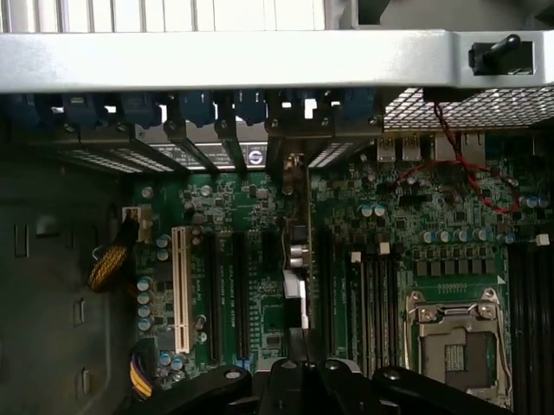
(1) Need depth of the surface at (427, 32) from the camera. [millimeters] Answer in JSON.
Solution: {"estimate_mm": 99}
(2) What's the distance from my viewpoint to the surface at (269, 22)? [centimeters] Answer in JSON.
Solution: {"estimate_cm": 27.1}
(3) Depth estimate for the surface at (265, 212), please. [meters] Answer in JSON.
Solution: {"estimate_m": 0.248}
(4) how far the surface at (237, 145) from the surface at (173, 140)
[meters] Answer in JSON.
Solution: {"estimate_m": 0.030}
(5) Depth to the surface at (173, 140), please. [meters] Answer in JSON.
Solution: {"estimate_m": 0.141}
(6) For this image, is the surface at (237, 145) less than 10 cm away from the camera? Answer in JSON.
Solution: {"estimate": false}
